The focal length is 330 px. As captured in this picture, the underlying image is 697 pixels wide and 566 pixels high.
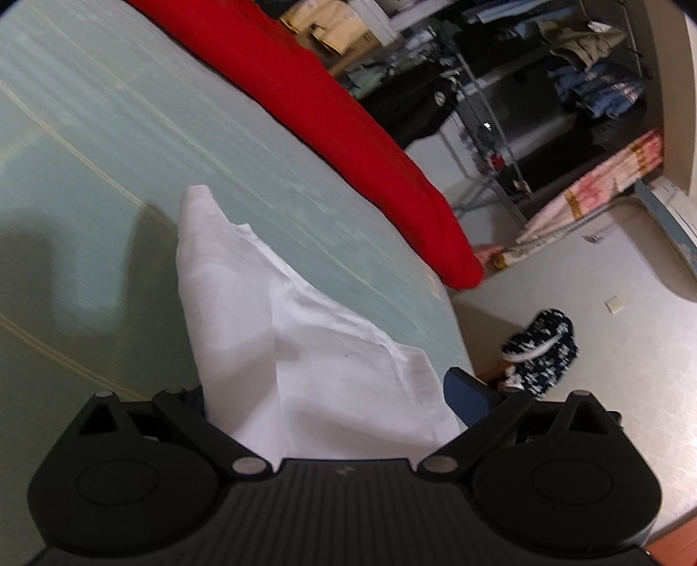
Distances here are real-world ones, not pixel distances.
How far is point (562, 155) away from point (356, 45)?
2.035 meters

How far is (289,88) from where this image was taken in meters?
0.515

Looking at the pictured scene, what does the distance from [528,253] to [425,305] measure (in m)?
1.581

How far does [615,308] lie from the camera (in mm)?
1370

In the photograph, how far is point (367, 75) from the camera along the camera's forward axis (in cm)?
158.3

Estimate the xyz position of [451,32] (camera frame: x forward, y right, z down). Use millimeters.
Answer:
(1692, 781, -1917)

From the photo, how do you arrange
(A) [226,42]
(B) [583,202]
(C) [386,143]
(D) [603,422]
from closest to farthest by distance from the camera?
(D) [603,422]
(A) [226,42]
(C) [386,143]
(B) [583,202]

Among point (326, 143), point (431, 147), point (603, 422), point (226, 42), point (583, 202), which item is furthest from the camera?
point (431, 147)

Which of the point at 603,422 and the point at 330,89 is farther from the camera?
the point at 330,89

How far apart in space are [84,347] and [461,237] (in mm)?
1081

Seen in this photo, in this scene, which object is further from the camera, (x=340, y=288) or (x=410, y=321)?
(x=410, y=321)

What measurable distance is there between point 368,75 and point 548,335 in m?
1.693

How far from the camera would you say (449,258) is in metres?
0.989

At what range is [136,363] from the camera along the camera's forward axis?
16.5cm

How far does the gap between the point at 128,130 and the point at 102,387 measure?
24.3cm

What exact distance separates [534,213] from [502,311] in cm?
88.4

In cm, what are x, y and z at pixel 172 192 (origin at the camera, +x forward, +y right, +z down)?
(25.6, -15.7, -9.3)

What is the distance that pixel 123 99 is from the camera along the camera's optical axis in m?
0.239

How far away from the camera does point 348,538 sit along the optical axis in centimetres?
4.2

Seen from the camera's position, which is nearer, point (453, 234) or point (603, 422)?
point (603, 422)

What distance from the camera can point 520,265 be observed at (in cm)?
193.0

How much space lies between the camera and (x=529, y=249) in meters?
1.908

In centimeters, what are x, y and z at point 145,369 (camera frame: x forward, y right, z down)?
(16.8, -12.2, 4.6)
